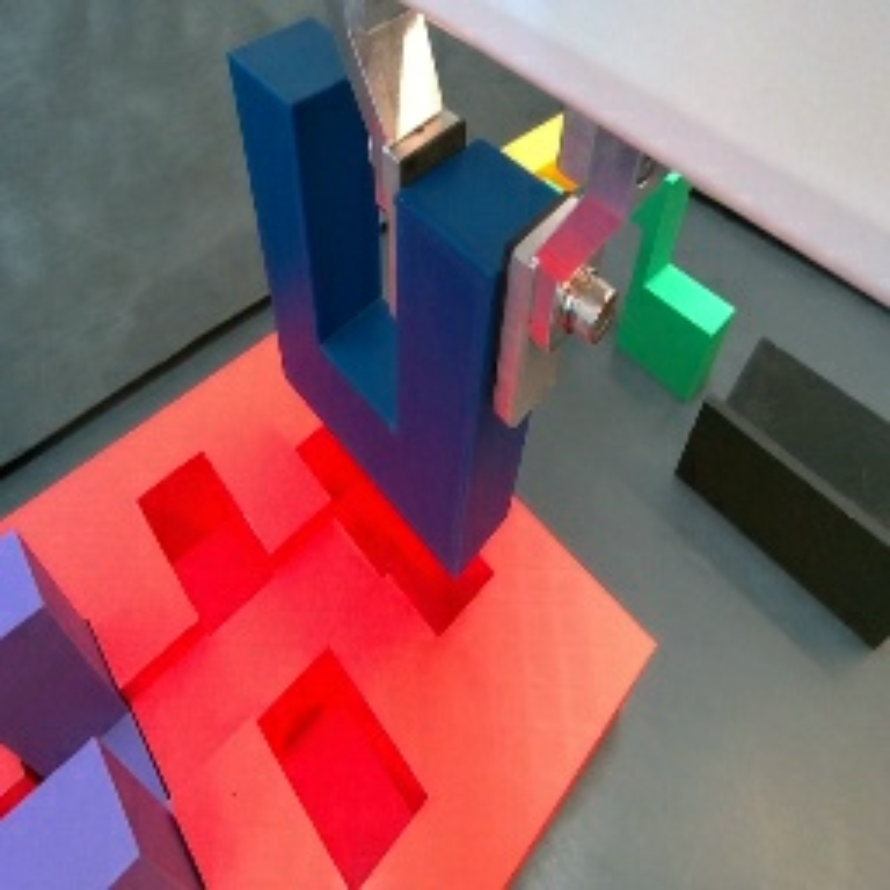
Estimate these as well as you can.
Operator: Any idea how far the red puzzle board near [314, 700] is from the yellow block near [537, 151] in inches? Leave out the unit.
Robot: 15.0
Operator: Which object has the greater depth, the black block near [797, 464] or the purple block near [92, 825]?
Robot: black block
